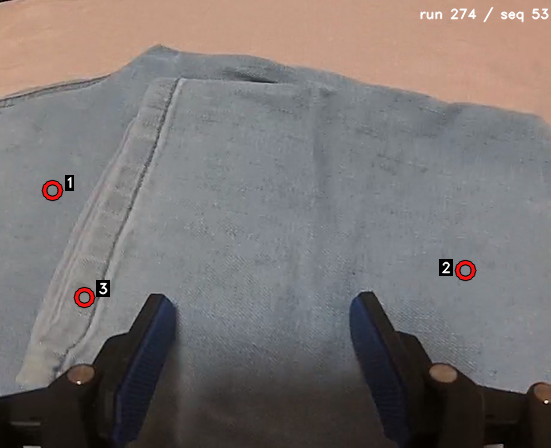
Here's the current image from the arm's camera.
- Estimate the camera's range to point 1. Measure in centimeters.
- 16.1 cm
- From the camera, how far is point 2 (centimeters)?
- 12.8 cm
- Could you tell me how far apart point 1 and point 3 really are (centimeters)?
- 6.7 cm
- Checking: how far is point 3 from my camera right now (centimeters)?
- 12.9 cm
